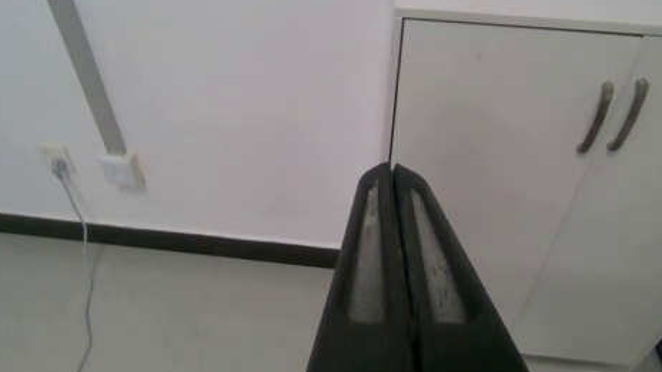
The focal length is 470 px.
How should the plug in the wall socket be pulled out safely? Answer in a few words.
Grip the plug, not the cord
What is the depth separation between the spot at pixel 62,56 and the spot at pixel 47,157, the farther of the two, in cm? Tell me briefly.
Just about 16.9 centimeters.
Is the spot at pixel 163,292 more in the foreground than the spot at pixel 624,100? Return a boolean.
False
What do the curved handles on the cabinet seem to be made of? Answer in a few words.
Metal, by the look of them
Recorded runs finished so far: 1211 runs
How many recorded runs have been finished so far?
So far, 1211 runs have been finished.
From where this photo was taken, how far away is the spot at pixel 119,191, in cm? Answer in a sentence.
The spot at pixel 119,191 sits about 106.7 centimeters away.
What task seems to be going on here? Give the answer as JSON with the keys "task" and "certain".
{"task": "possibly approaching the cabinet to open it", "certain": false}
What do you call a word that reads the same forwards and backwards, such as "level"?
A word that reads the same both ways is called a palindrome.
Please identify which of the spot at pixel 584,270 and the white cabinet near 614,150 is nearest the camera. Answer in a sentence.
It looks like the white cabinet near 614,150 is nearer.
